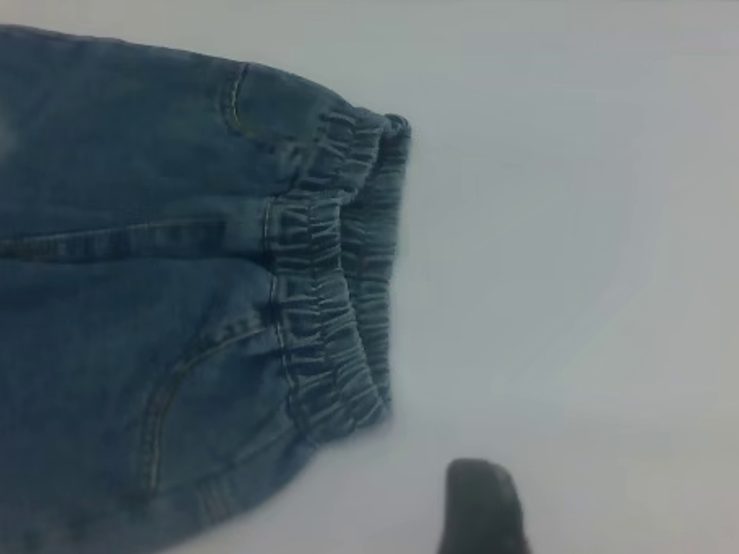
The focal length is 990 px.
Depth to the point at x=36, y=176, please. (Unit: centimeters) 61.5 cm.
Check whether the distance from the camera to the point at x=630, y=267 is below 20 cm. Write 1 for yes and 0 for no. 0
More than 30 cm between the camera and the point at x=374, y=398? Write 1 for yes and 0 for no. 1
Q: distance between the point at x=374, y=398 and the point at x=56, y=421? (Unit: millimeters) Close to 159 mm.
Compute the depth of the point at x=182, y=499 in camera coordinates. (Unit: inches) About 18.4 in from the camera.
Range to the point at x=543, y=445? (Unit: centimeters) Roughly 48.3 cm.
